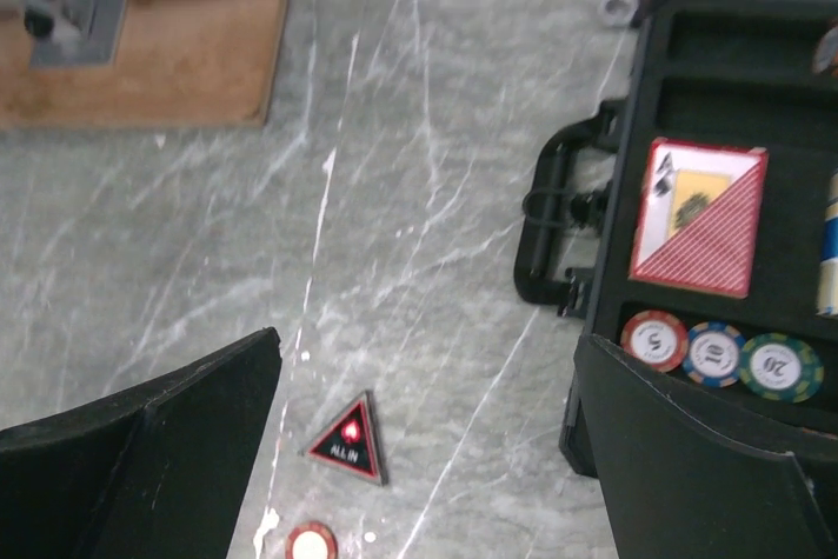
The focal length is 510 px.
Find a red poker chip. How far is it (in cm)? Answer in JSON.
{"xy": [319, 536], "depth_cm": 37.2}
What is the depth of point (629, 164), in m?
0.331
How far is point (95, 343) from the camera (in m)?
0.447
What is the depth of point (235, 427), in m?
0.120
